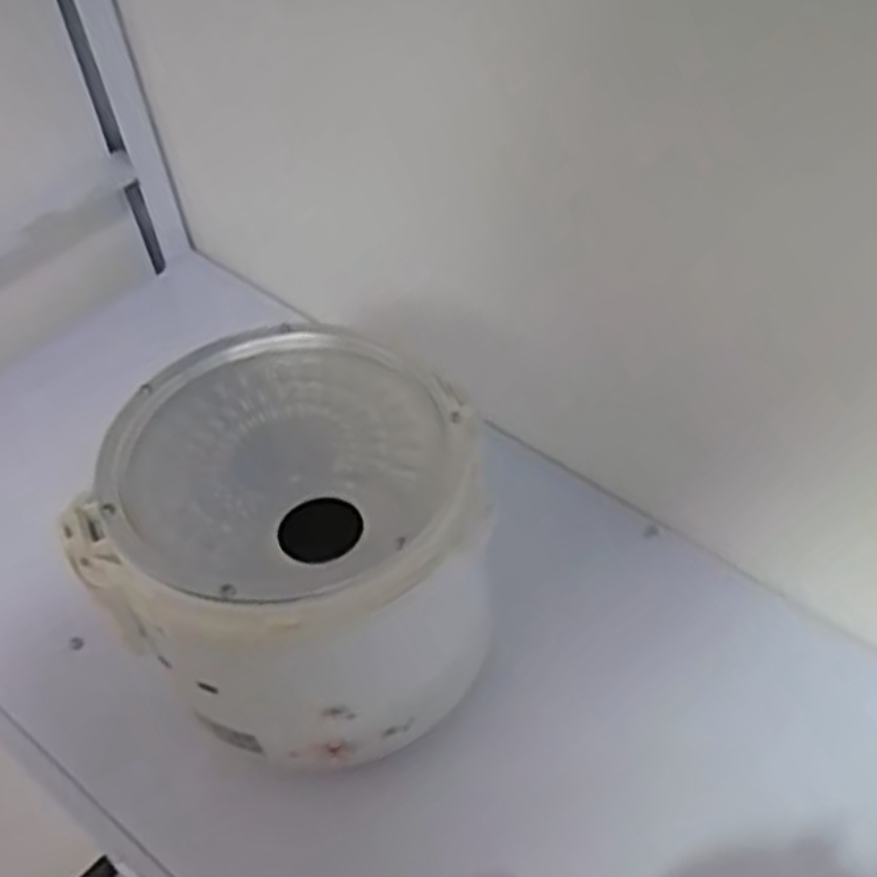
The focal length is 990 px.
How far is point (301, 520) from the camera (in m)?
0.49
